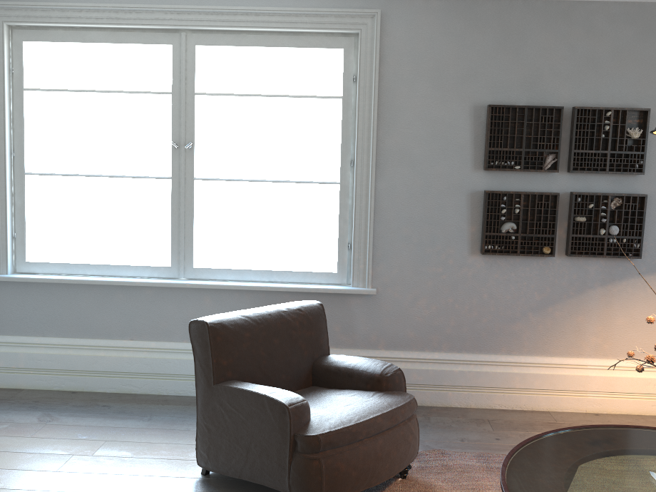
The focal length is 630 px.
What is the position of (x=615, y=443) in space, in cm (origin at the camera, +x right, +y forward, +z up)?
(113, 248, -77)

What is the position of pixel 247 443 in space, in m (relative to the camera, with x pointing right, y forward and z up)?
(-0.36, 2.84, -0.88)

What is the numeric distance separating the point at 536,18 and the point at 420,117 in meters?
0.95

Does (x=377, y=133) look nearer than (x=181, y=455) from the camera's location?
No

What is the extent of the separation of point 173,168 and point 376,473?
2.43m

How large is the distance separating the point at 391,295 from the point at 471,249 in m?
0.61

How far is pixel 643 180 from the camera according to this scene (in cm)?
402

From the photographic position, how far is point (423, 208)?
4118 mm

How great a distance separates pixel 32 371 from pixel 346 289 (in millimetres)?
2213

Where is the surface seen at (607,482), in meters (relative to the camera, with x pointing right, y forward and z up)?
(0.95, 2.15, -0.80)

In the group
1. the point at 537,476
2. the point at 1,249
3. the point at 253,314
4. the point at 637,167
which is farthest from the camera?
the point at 1,249

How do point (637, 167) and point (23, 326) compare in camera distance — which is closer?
point (637, 167)

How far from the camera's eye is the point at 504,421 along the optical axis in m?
3.98

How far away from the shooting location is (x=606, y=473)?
2.22 metres

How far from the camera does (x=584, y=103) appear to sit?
13.1 ft

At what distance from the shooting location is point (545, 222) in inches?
160

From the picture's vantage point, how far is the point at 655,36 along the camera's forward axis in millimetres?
3927

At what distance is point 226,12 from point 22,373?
9.11ft

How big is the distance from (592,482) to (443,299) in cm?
208

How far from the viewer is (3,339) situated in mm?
4353

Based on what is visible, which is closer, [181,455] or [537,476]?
[537,476]

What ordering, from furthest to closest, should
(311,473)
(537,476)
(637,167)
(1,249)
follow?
(1,249) → (637,167) → (311,473) → (537,476)

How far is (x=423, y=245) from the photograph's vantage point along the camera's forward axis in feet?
13.6
